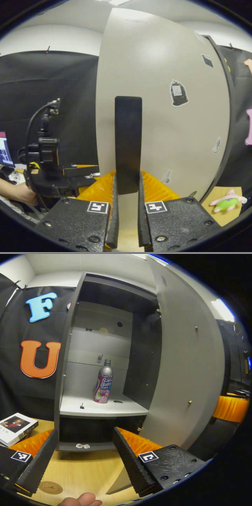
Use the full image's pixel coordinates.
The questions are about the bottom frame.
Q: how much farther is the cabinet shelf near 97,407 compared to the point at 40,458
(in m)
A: 0.323 metres.
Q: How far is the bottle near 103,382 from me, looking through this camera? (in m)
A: 0.435 metres.
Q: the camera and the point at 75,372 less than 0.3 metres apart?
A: No.
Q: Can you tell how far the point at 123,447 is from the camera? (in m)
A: 0.106 metres.
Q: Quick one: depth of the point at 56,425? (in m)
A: 0.279 metres.
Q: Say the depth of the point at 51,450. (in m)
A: 0.085 metres.
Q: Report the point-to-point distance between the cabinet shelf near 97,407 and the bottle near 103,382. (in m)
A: 0.119 metres.
